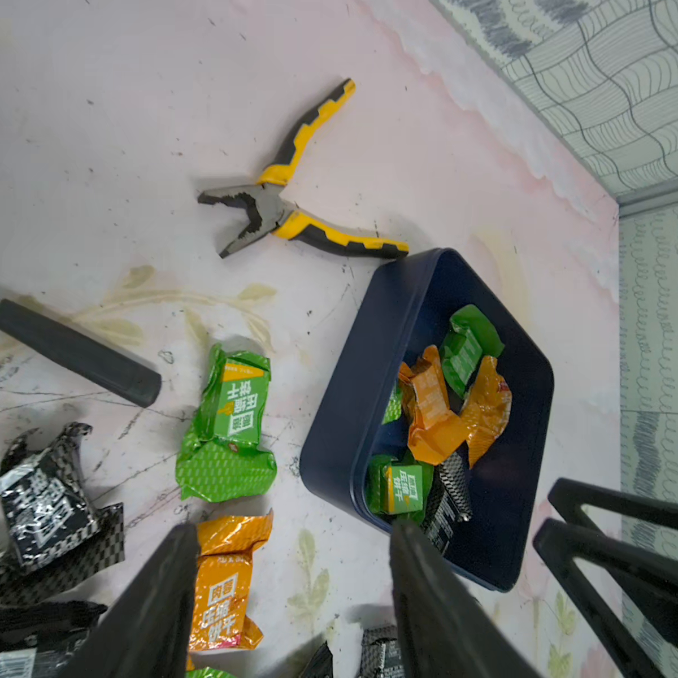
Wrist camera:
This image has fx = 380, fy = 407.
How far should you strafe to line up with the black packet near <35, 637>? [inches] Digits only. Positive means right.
-4.4

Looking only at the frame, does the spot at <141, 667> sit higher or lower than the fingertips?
lower

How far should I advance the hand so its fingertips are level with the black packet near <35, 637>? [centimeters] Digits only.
2.8

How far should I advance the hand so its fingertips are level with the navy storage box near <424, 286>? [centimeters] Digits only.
17.6

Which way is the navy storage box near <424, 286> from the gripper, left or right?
right

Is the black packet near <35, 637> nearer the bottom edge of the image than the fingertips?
yes

